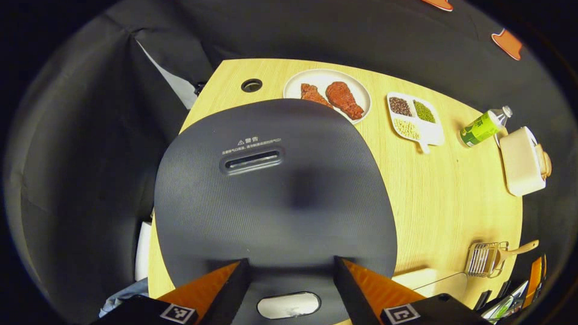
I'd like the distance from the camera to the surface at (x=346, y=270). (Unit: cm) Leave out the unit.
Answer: 11.6
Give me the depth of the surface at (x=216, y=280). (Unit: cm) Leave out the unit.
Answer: 10.2
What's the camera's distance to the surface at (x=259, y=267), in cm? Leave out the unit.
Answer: 13.2
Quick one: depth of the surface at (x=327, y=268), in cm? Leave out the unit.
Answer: 13.2
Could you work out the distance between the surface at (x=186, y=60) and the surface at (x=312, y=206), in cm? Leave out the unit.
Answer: 95.9
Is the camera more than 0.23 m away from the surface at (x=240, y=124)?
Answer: No
